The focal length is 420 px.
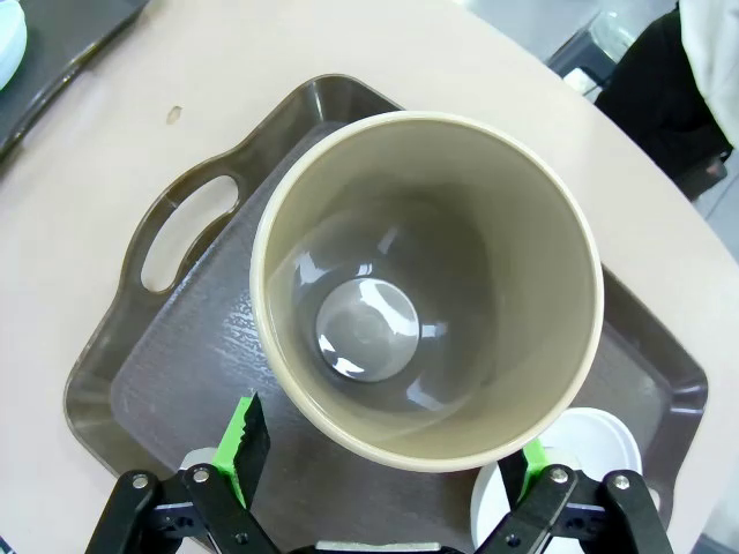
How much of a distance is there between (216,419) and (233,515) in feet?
0.542

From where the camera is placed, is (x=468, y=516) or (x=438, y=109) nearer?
(x=468, y=516)

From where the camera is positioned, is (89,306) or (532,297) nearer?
(532,297)

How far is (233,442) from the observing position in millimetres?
109

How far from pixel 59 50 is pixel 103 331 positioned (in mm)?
272

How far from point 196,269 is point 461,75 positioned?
24.1cm

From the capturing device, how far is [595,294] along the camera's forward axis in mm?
89

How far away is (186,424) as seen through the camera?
0.226 meters

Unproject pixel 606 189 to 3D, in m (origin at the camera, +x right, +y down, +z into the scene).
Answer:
(0.189, -0.076, 0.294)

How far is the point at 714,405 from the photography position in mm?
279

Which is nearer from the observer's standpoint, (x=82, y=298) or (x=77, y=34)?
(x=82, y=298)

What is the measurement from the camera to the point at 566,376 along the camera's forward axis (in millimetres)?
89

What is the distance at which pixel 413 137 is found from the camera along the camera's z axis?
96 millimetres

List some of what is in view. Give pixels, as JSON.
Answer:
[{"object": "upright matte brown tumbler", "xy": [427, 289]}]

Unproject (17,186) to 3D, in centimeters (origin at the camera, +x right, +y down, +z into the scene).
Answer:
(-27.6, -7.7, 23.7)

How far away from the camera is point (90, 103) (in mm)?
255

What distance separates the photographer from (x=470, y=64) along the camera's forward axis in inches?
11.72

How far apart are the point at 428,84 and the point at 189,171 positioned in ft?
0.603
